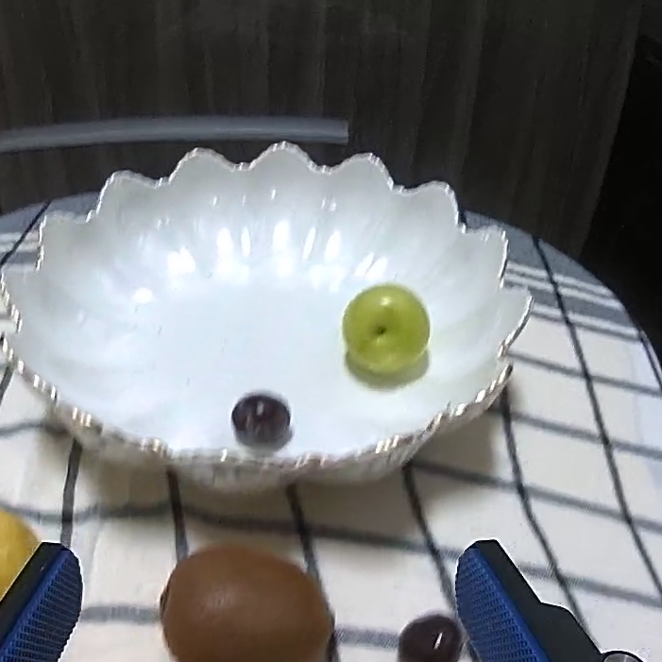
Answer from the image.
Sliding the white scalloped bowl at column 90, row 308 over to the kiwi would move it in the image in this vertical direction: down.
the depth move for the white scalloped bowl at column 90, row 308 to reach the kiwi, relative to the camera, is closer
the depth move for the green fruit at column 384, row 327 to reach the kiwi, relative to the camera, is closer
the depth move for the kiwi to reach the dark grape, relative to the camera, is farther
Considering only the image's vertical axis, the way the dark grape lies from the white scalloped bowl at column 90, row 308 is down.
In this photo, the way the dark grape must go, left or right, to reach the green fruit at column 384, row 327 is right.
